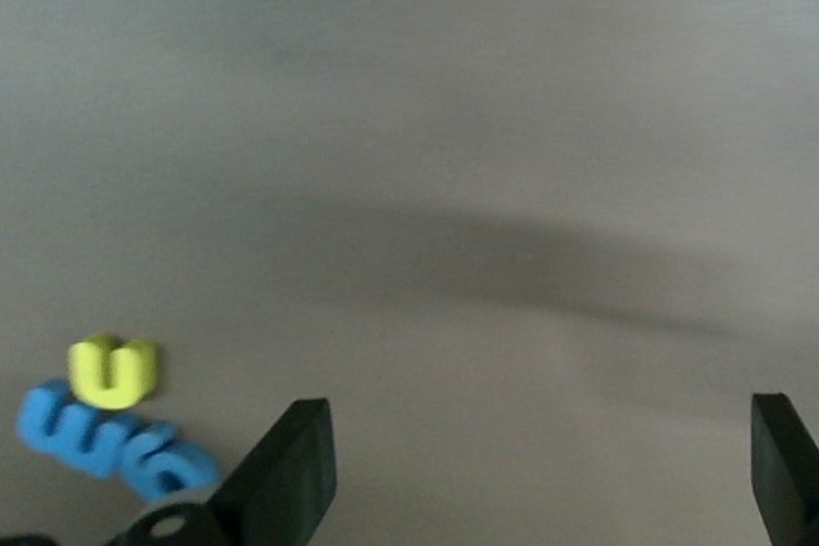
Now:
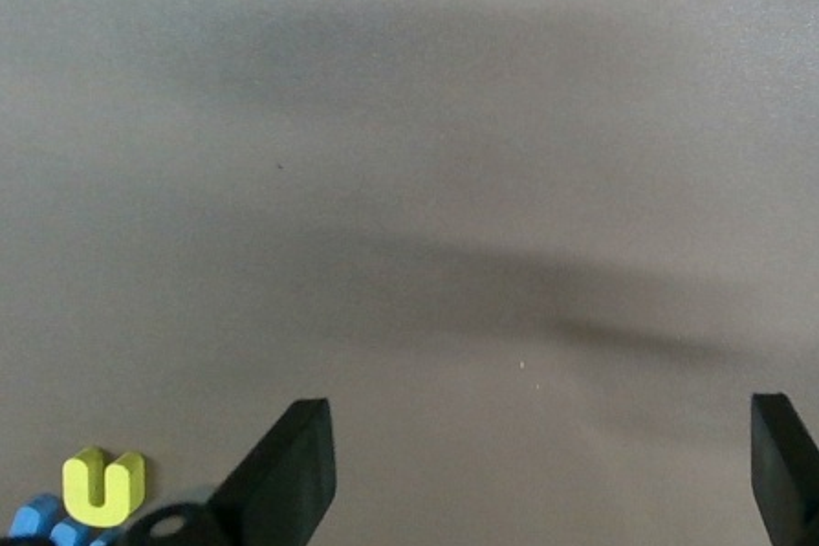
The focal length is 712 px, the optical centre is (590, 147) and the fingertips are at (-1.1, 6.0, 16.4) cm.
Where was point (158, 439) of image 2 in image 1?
[167, 327]
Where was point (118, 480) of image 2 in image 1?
[128, 365]
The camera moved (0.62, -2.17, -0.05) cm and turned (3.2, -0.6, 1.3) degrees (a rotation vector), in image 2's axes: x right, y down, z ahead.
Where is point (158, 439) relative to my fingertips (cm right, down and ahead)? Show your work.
In image 1: (167, 327)
Lens distortion: small
With the camera's turn undone = (167, 327) rotated by (-3.2, 0.6, -1.3) degrees = (175, 378)
Disparity in y = 378 − 439 = -61 px
Pixels from centre = 378 − 147 = 231 px
Depth = (focal length × move down − pixels from centre × move ahead) ÷ disparity = (712 × (-2.17) − 231 × (-0.05)) ÷ (-61) = (-1545.04 − (-11.55)) ÷ (-61) = -1533.49 ÷ (-61) = 25.1 cm
Right of the camera ≈ -15.4 cm
Down from the camera ≈ 10.5 cm
From the fingertips = (right, down, depth) − fingertips = (-15.4, 10.5, 25.1) − (-1.1, 6.0, 16.4) = (-14.3, 4.5, 8.7) cm
Between the fingers? no
